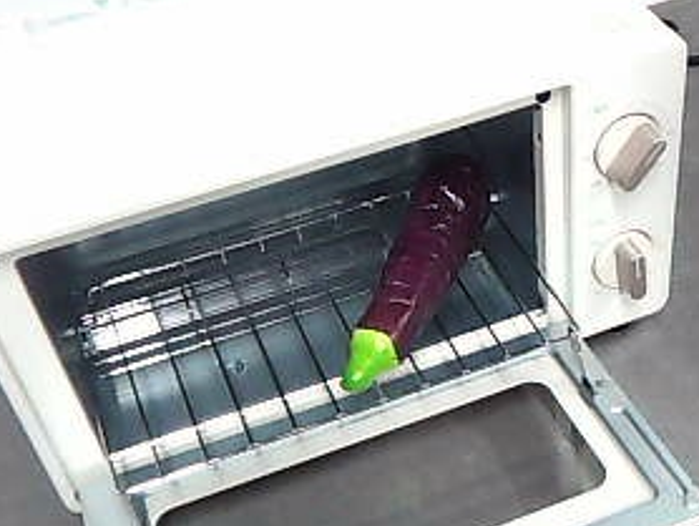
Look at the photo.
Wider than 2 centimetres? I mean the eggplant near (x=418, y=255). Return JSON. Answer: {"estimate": true}
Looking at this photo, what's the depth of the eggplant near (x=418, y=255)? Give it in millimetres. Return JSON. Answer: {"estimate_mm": 611}
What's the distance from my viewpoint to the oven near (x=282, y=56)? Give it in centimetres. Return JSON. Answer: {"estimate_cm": 57.1}
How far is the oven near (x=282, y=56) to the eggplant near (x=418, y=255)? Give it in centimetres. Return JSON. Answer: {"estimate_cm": 12.2}
